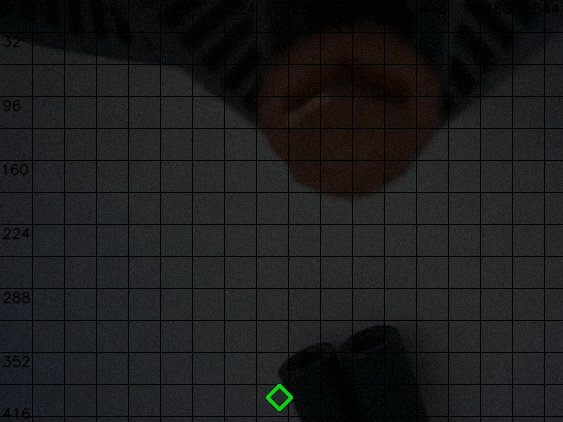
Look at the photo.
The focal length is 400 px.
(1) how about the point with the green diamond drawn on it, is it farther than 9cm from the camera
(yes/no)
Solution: Yes
